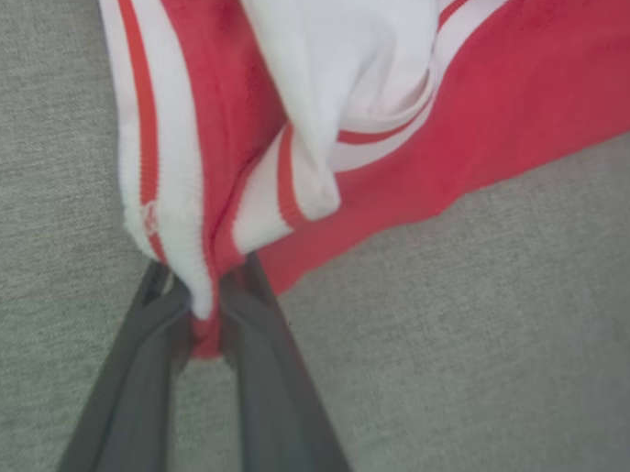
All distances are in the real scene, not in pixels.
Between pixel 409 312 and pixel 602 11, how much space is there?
0.14 m

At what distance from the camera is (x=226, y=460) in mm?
133

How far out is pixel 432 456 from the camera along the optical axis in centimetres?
15.8

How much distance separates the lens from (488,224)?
171 millimetres

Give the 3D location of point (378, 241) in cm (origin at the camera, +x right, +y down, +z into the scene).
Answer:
(2.0, 0.1, 15.6)

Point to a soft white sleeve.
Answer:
(340, 23)

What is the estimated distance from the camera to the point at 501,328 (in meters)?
0.17

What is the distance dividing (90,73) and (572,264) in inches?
7.17

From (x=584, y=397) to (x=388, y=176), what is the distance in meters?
0.11

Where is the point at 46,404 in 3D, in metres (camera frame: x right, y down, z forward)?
(-0.074, 0.048, 0.117)

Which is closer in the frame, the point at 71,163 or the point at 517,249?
the point at 71,163

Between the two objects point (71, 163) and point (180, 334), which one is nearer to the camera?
point (180, 334)

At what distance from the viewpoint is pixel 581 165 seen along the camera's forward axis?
188mm

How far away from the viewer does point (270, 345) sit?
70 millimetres

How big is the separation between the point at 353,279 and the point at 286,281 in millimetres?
23

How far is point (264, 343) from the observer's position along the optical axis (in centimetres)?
7.0

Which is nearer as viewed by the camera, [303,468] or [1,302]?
[303,468]

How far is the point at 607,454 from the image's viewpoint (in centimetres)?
18.5
